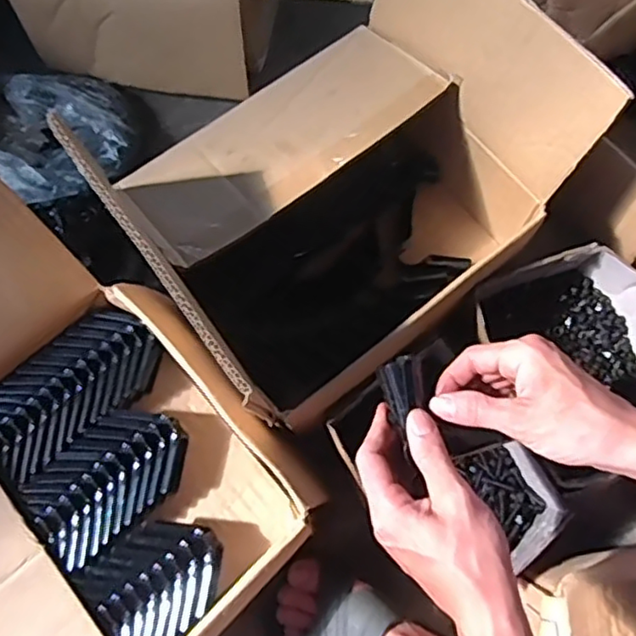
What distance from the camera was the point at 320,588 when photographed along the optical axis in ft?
1.992

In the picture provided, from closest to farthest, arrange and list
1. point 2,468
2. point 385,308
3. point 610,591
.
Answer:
point 610,591, point 2,468, point 385,308

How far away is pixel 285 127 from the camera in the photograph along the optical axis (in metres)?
0.600

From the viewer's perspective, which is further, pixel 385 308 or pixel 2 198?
pixel 385 308

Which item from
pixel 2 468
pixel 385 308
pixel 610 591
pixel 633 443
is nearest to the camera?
pixel 633 443

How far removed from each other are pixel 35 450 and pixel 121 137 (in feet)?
1.160

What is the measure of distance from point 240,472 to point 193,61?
45.7 cm

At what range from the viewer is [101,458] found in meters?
0.571

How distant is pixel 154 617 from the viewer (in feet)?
1.752

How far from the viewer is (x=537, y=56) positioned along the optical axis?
0.502m

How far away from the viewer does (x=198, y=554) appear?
535 millimetres

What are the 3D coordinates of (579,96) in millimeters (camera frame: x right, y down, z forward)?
(212, -180, 493)

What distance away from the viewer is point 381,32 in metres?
0.620

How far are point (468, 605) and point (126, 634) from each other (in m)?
0.291

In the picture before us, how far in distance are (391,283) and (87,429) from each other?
0.323 metres

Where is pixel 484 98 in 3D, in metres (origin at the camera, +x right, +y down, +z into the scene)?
(0.153, -0.201, 0.563)

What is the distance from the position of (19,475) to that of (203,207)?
0.895 ft

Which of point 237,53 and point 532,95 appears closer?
point 532,95

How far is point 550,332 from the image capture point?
0.674 m

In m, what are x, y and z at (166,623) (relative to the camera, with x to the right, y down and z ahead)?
(-0.119, 0.241, 0.536)

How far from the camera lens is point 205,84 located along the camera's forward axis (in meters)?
0.747

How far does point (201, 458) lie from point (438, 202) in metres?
0.370

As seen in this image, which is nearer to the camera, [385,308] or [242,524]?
[242,524]
